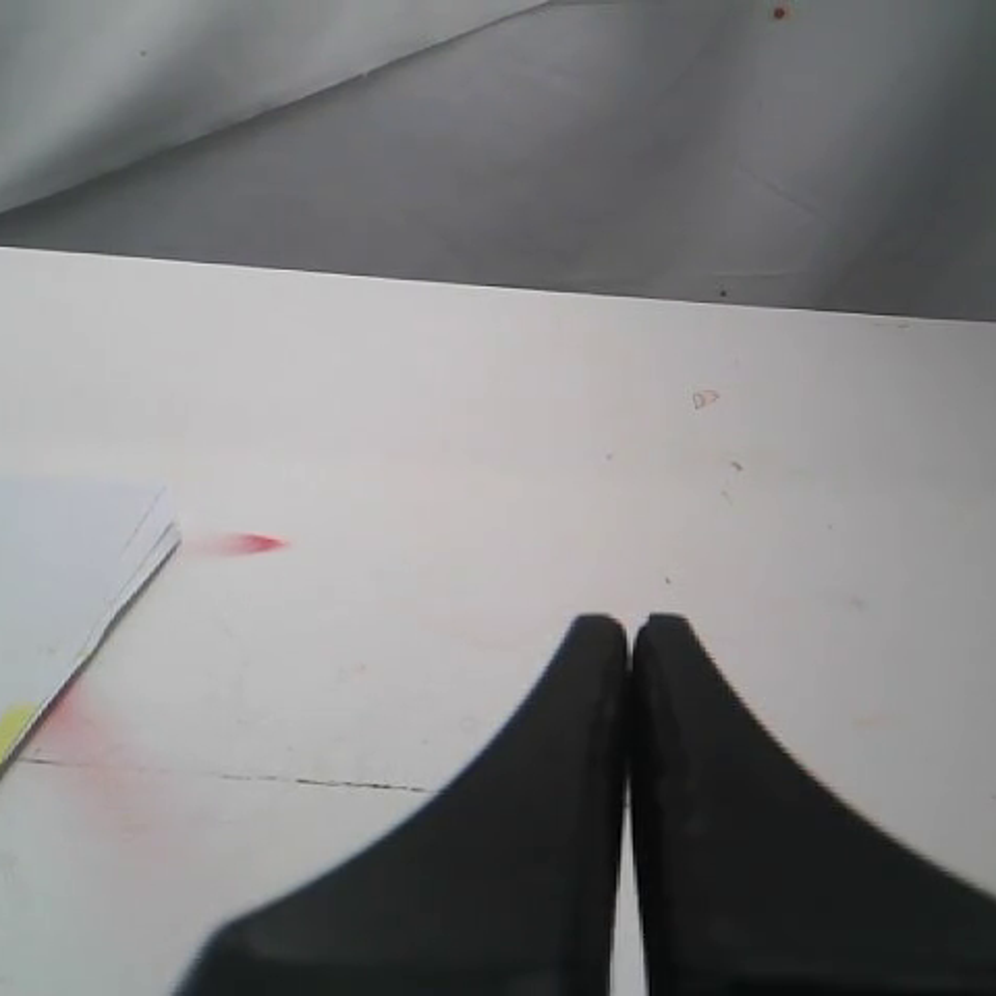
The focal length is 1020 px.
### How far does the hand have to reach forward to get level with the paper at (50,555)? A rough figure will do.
0.27 meters

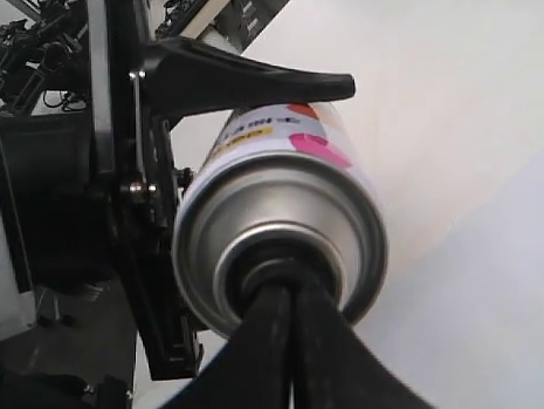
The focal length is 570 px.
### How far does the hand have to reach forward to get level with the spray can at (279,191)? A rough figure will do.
0.02 meters

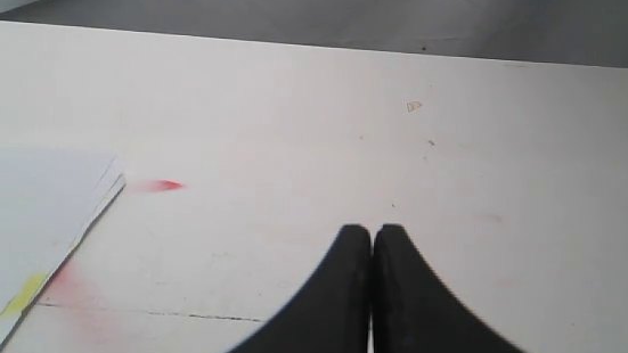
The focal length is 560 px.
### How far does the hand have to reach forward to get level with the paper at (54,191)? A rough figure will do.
0.28 meters

